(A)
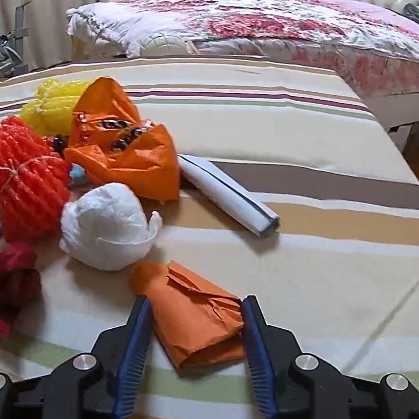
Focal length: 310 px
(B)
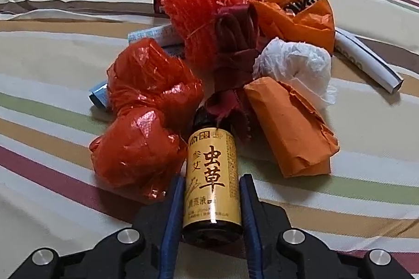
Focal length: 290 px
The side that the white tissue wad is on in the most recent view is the right.
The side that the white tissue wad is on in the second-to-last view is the left.
